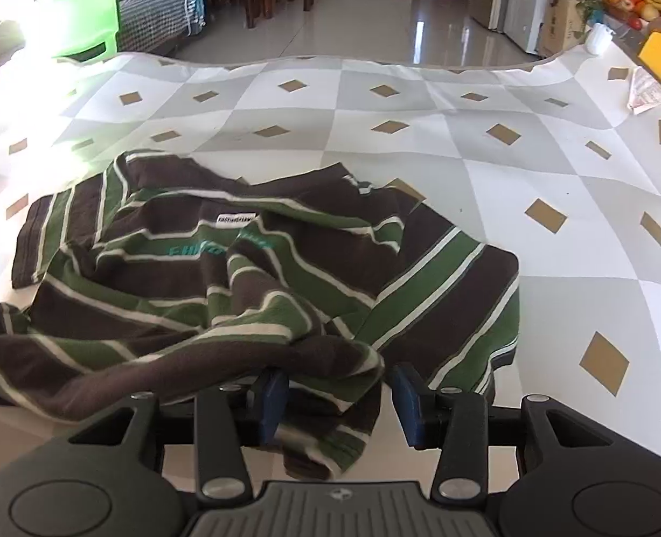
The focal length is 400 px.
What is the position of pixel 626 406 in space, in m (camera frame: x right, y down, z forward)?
(0.230, 0.107, 0.237)

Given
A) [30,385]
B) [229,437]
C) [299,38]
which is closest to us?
[229,437]

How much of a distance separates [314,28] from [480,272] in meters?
2.250

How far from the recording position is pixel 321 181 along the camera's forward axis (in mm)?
375

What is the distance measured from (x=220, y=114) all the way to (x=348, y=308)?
474mm

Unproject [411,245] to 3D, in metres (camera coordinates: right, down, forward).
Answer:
(0.071, -0.020, 0.345)

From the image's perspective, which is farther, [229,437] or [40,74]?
[40,74]

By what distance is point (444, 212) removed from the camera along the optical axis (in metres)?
0.383

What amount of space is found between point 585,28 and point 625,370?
1.894 metres

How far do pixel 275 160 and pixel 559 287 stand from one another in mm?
333

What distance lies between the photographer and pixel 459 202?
0.398 m

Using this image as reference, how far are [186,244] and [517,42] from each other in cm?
242.3

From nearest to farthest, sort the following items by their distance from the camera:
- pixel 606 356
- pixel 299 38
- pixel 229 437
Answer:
pixel 229 437
pixel 606 356
pixel 299 38

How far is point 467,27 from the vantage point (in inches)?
92.23

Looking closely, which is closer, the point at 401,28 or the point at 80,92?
the point at 80,92

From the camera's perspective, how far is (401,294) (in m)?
0.307

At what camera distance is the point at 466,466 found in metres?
0.062

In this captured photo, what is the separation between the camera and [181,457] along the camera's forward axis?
0.211 metres

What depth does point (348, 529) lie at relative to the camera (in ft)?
0.157

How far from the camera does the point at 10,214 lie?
42.6cm

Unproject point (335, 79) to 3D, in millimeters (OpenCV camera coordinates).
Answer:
(8, -358, 703)

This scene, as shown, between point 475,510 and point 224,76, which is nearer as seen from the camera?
point 475,510

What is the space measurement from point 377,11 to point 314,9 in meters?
0.456
